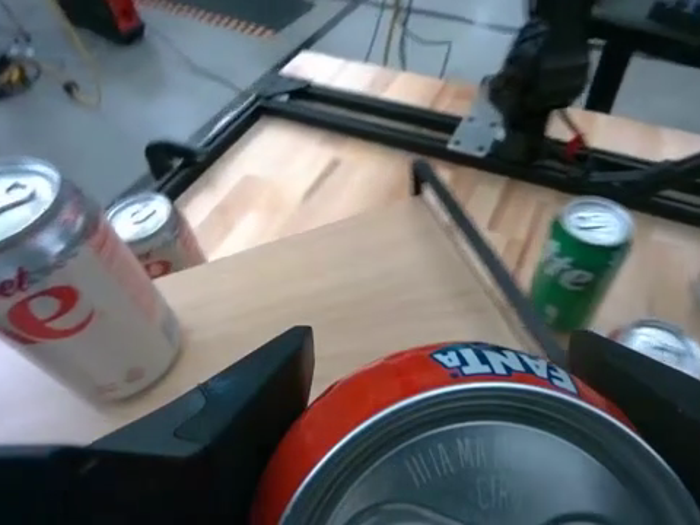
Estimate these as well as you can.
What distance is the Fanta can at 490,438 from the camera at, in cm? It's about 5.3cm away.
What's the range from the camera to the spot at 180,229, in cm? The camera is 41.0cm from the spot at 180,229.
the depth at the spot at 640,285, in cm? It's 45.5cm away.
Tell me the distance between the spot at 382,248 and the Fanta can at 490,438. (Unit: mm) Close to 274mm.
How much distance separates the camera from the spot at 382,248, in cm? Depth: 32.5cm.
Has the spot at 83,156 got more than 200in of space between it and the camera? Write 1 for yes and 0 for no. 0
